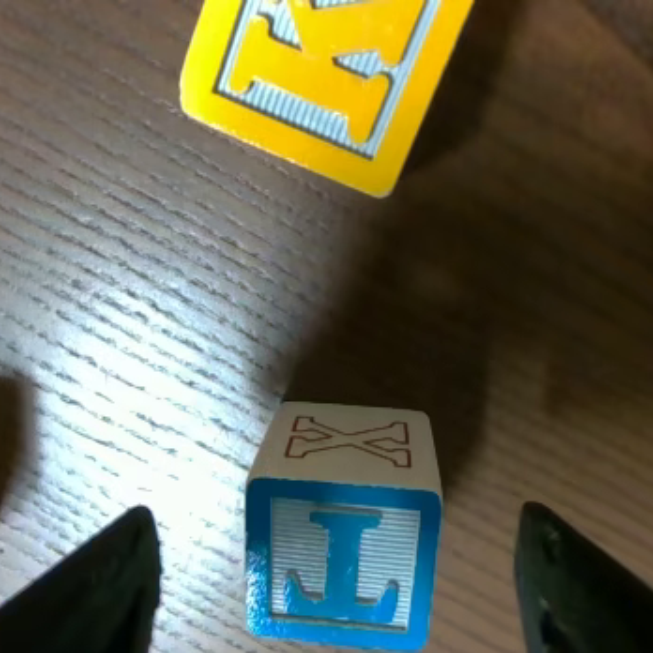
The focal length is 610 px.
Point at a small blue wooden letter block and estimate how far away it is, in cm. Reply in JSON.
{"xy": [342, 509], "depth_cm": 9.1}
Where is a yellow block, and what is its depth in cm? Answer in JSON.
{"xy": [308, 72], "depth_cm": 7.6}
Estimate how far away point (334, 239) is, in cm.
11.1
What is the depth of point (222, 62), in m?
0.076
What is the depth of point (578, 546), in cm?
8.2
